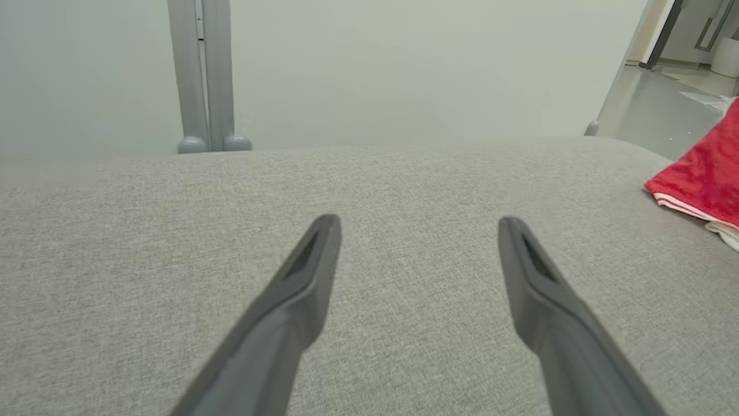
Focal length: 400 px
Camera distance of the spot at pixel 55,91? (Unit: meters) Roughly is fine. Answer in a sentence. Looking through the camera, the spot at pixel 55,91 is about 0.53 m away.
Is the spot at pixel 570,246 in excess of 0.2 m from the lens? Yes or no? Yes.
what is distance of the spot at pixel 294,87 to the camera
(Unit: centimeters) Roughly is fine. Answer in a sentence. The camera sees the spot at pixel 294,87 at a depth of 66 cm.
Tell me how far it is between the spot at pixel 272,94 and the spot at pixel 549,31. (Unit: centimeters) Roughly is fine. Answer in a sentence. The real-world distance between the spot at pixel 272,94 and the spot at pixel 549,31 is approximately 60 cm.
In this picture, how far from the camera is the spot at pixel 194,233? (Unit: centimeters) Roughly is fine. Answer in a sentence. The spot at pixel 194,233 has a depth from the camera of 24 cm.
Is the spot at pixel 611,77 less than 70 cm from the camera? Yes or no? No.
